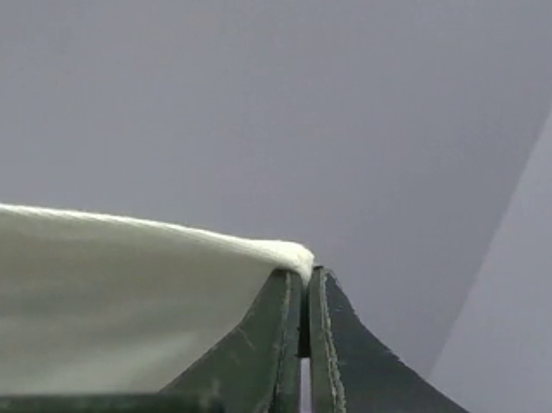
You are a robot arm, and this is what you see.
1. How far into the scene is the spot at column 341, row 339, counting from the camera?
~0.100 metres.
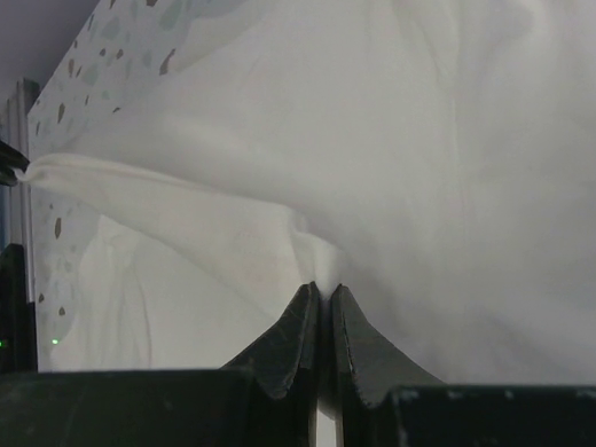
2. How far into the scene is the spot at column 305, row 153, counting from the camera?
~0.214 metres.
